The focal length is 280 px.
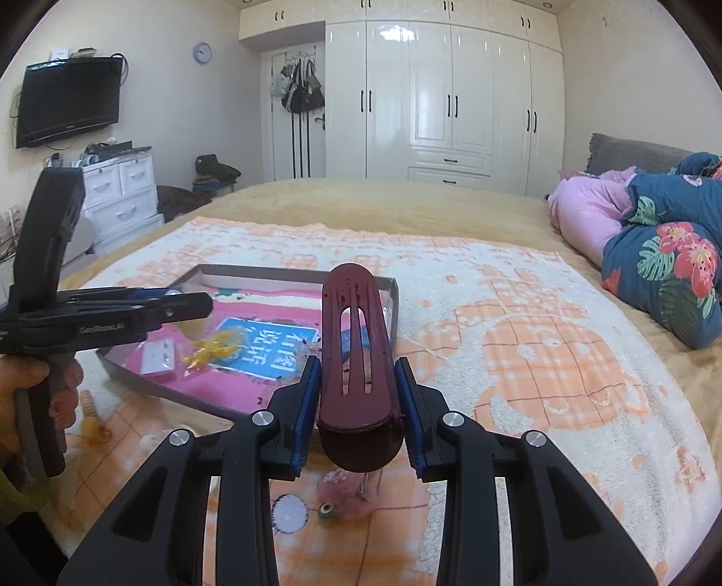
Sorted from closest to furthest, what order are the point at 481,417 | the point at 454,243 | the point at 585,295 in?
the point at 481,417 → the point at 585,295 → the point at 454,243

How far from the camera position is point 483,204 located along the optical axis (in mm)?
1075

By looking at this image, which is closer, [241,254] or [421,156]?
[241,254]

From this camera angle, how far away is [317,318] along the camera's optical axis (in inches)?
13.27

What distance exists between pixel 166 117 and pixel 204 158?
0.586 m

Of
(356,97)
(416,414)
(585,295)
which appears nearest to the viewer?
(416,414)

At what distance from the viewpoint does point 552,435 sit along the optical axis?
0.580 feet

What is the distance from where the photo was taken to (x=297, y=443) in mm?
71

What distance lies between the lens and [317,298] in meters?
0.373

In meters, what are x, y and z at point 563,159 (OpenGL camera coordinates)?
(2.026, 1.341, -2.025)

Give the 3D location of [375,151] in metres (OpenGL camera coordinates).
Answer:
(0.145, 1.344, -2.439)

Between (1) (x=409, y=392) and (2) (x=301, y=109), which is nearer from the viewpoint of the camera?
(1) (x=409, y=392)

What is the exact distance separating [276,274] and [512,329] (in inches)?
12.68

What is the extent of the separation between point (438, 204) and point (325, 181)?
749 millimetres

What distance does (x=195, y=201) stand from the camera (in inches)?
60.29

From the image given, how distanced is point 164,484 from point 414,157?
108.61 inches

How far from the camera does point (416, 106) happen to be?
7.085 feet

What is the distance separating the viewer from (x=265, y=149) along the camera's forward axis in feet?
10.010

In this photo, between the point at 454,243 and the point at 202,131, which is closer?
the point at 454,243

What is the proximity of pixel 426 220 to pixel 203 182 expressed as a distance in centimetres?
211.6

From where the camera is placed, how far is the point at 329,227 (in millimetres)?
666

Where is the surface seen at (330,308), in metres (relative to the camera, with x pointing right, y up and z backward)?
(-0.016, -0.008, -0.144)

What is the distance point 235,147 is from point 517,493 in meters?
3.272
